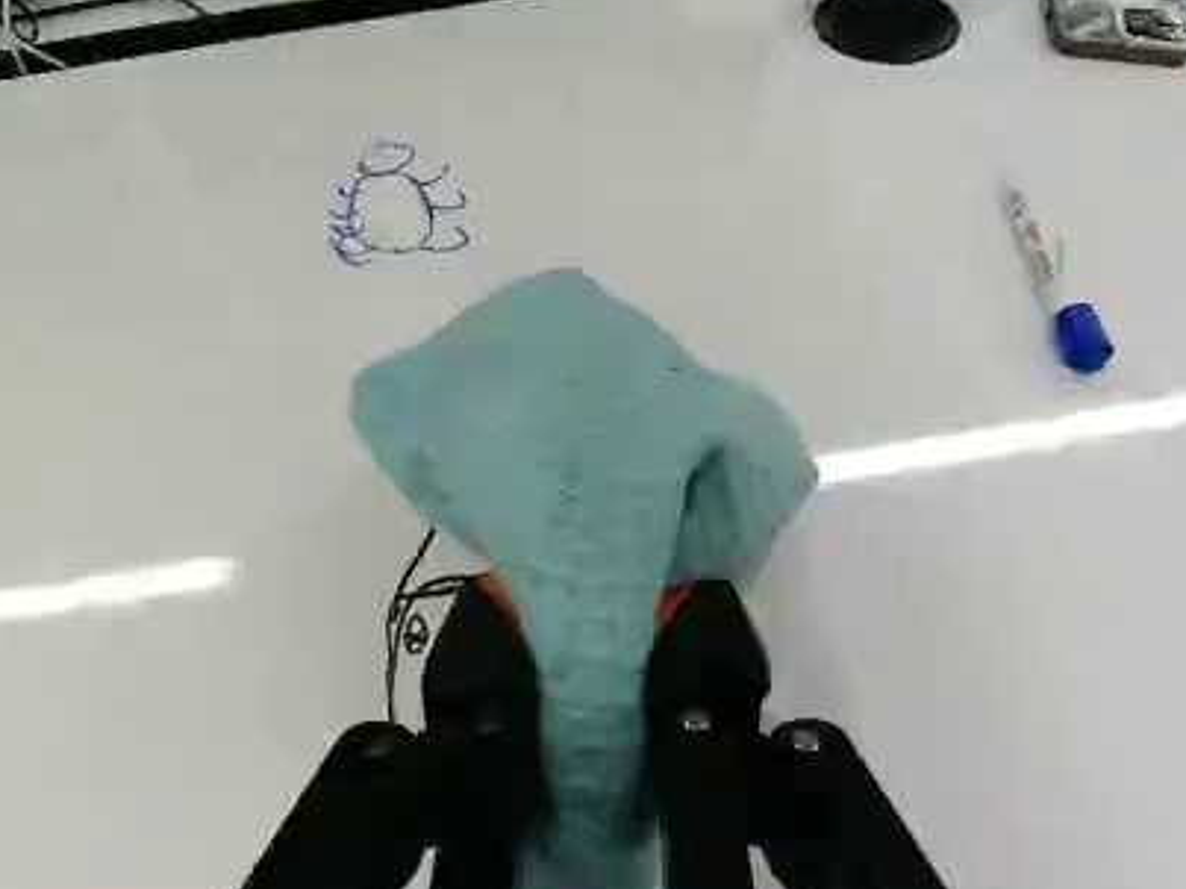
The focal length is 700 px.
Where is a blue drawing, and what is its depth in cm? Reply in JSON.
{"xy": [398, 210], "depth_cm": 38.2}
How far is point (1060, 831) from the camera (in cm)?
22.3
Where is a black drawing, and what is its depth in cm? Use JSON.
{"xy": [407, 604], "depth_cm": 27.2}
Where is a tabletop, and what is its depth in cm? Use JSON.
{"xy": [1149, 710], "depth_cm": 23.9}
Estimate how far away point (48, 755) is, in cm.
25.0
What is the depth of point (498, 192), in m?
0.386
